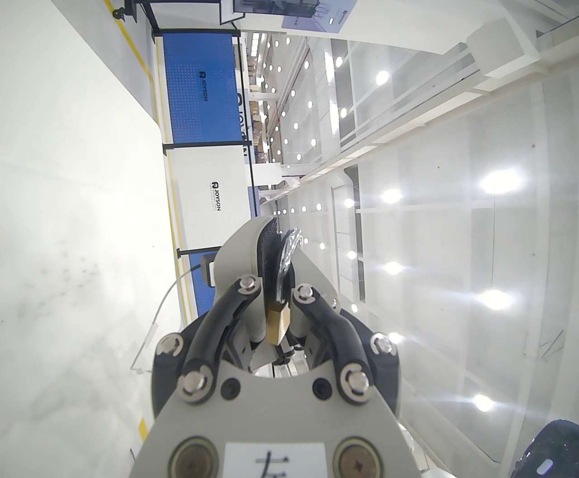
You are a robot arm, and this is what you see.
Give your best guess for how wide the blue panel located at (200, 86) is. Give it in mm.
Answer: 868 mm.
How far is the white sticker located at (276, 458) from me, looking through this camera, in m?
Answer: 0.046 m.
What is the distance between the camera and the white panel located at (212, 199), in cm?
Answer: 290.3 cm.
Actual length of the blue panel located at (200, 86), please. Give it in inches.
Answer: 54.5 in.
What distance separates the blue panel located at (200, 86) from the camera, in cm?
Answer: 268.0 cm.
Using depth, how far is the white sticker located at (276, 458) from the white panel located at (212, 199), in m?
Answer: 3.058 m.
